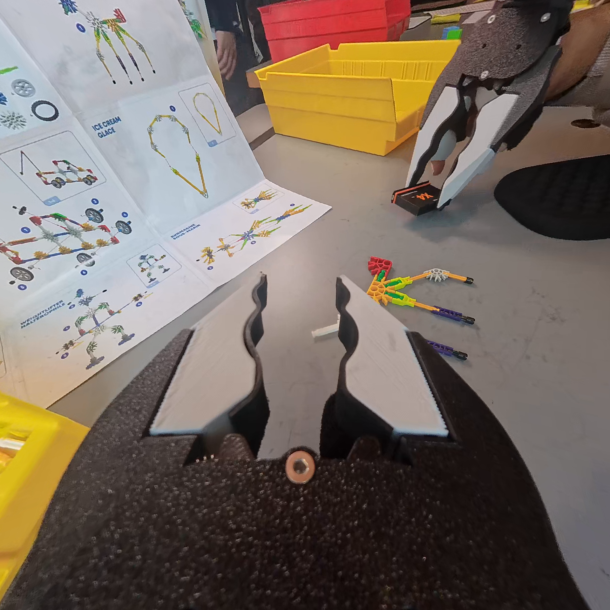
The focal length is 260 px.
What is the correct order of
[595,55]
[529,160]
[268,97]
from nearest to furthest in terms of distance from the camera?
[595,55] < [529,160] < [268,97]

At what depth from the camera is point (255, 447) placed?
0.574 ft

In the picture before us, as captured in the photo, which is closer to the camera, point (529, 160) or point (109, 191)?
point (109, 191)

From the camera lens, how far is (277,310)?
249 mm

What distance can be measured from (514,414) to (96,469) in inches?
8.64

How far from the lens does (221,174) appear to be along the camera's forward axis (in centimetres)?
36.9

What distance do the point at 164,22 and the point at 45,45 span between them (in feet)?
0.411

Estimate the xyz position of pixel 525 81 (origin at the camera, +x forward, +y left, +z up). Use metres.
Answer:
(0.208, -0.179, 0.181)

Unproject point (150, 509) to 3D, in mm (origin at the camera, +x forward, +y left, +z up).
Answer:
(46, 28, -37)

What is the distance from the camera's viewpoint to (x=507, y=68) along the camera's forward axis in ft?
0.695

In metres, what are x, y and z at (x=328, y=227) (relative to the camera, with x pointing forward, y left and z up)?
(0.322, -0.029, 0.098)

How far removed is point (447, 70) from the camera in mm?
248

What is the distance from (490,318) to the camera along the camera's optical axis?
215 millimetres

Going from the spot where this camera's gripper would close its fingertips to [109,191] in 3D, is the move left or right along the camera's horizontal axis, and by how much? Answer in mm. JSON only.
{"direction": "left", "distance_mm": 233}

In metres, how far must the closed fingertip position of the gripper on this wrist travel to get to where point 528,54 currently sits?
0.259

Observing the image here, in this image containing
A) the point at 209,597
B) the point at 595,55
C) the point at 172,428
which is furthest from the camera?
the point at 595,55

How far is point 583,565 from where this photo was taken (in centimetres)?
12.5

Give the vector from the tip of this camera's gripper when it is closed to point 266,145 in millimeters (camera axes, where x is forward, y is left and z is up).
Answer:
(352, 76, 299)

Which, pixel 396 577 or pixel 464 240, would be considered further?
pixel 464 240

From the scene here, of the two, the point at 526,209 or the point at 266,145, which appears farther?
the point at 266,145

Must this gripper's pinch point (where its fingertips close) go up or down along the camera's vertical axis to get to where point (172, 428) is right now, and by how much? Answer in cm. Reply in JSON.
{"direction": "down", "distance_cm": 4.5}

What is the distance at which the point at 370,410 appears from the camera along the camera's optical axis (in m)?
0.067

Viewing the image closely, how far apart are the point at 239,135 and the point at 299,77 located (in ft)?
0.471

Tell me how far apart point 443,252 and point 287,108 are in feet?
1.311

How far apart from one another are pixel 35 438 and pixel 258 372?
16.3cm

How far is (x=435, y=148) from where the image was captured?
10.68 inches

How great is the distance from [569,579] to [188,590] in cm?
6.1
